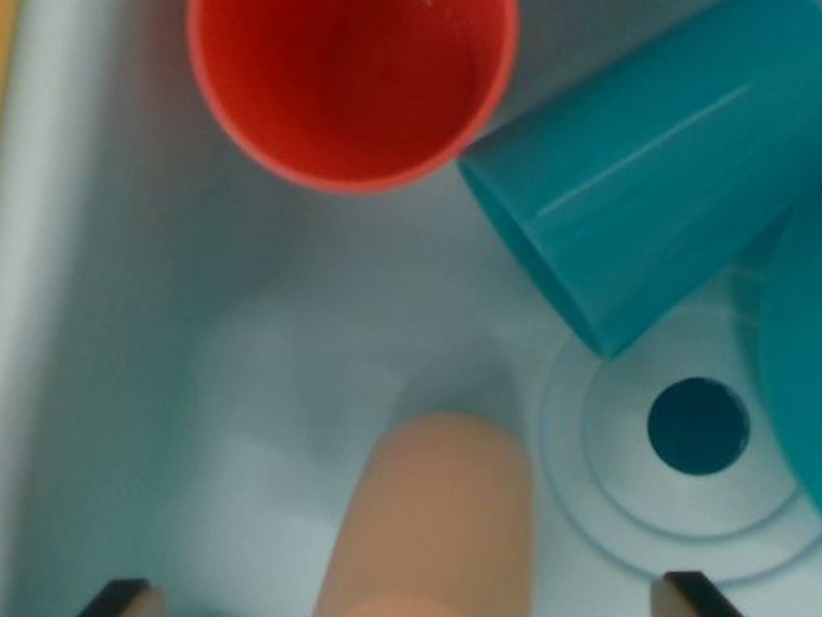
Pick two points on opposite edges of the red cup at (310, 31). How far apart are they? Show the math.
Physical size: about 4.1 cm
Opposite edges: (188, 31), (516, 31)
Apparent size = 516 - 188 = 328 px
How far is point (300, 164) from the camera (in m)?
0.13
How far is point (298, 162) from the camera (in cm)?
13.1
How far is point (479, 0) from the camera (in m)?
0.14
